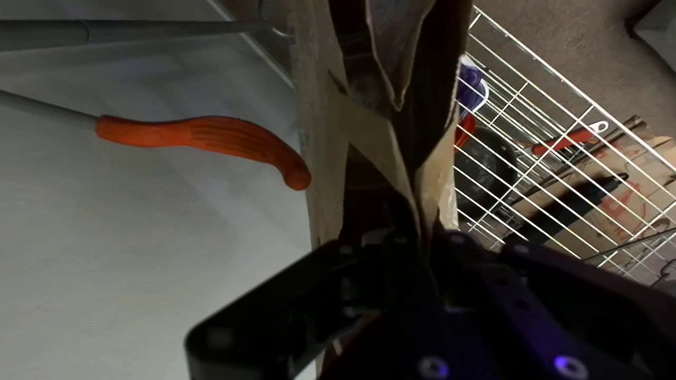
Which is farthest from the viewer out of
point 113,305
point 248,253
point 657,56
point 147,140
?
point 657,56

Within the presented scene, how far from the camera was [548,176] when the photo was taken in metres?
0.976

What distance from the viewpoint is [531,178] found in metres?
0.986

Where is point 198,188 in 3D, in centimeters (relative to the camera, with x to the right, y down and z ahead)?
(-25.3, -0.4, 69.1)

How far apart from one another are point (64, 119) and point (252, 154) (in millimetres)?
111

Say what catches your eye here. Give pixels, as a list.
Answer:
- wire shelf rack (528, 174)

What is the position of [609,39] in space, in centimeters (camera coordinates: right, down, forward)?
(101.9, -57.8, 147.5)

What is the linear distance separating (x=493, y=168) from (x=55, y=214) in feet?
2.881

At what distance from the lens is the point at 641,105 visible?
1559 mm

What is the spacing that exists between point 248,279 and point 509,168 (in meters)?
0.686

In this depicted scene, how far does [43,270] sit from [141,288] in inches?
4.12

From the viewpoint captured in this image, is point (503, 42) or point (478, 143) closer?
point (478, 143)

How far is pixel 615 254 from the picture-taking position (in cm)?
104.5

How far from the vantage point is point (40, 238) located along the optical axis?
425 mm

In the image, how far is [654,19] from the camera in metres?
1.283

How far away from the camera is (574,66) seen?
60.26 inches

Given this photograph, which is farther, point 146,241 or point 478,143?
point 478,143

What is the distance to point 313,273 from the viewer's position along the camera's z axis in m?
0.109
